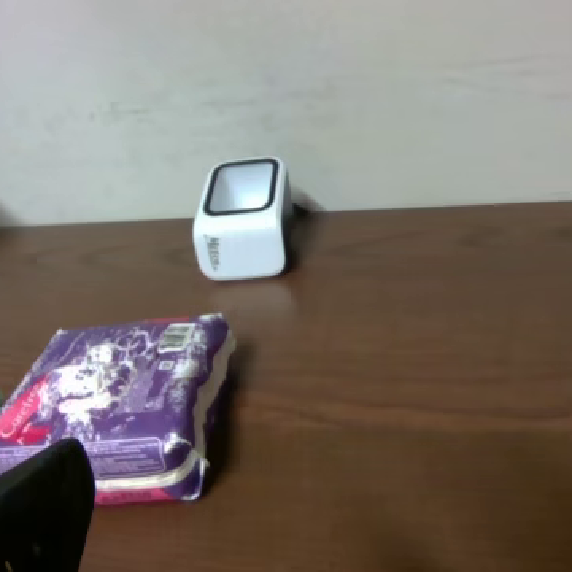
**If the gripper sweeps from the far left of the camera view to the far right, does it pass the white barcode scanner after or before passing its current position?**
before

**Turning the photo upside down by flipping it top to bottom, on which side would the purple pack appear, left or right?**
left

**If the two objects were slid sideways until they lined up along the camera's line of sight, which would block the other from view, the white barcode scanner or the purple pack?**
the purple pack

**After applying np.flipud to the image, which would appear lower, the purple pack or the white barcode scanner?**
the white barcode scanner

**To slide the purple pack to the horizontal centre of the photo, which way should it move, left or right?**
right

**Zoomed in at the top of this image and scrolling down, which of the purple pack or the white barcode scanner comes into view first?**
the white barcode scanner

